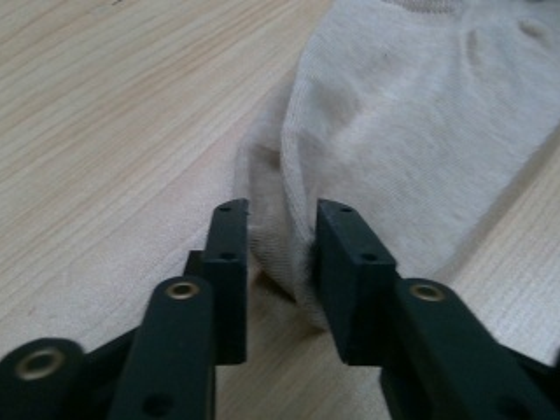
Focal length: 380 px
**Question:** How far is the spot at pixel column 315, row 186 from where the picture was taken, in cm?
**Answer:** 11.4 cm

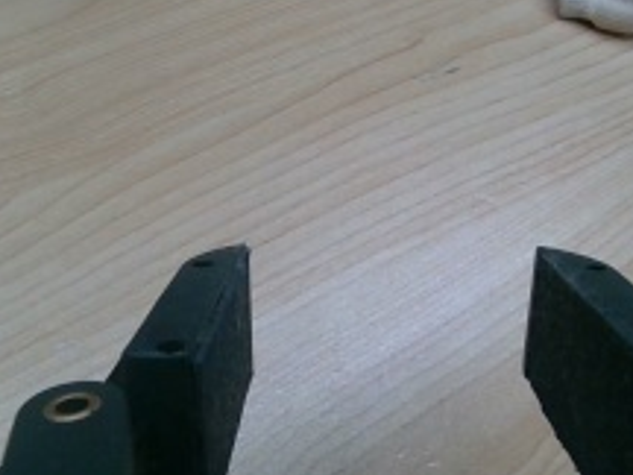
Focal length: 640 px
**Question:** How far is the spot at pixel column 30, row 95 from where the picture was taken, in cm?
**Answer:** 22.2 cm

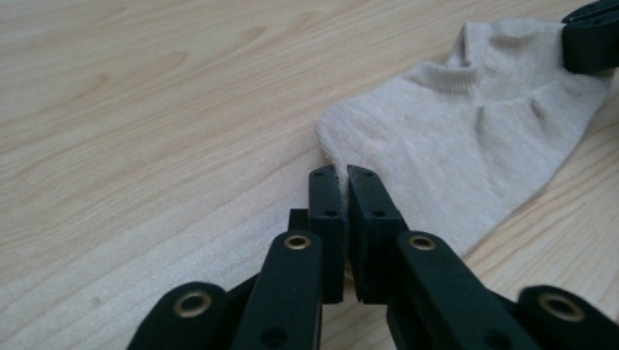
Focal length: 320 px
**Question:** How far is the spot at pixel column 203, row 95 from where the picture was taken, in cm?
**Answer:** 16.0 cm

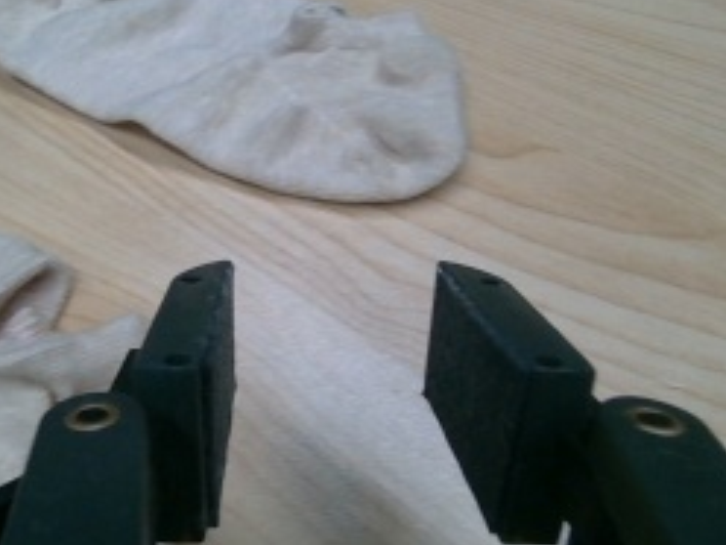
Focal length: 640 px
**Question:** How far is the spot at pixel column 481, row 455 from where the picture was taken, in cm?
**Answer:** 8.7 cm

